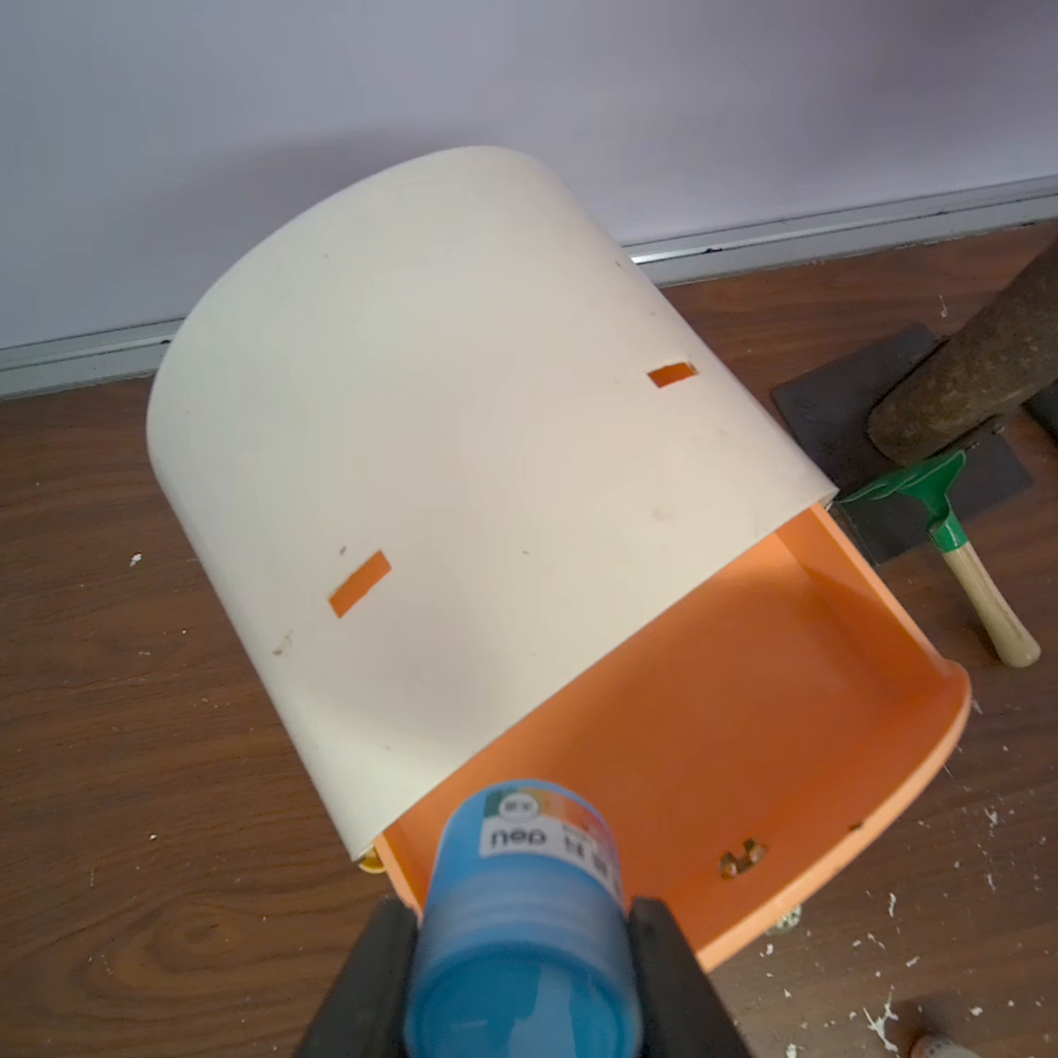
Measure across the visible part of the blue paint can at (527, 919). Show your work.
Actual size ≈ 2.8 cm
Edges: (423, 919), (624, 919)
Size in the image = 624 - 423 = 201 px
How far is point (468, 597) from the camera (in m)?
0.163
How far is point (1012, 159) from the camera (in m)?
0.460
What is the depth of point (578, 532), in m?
0.163
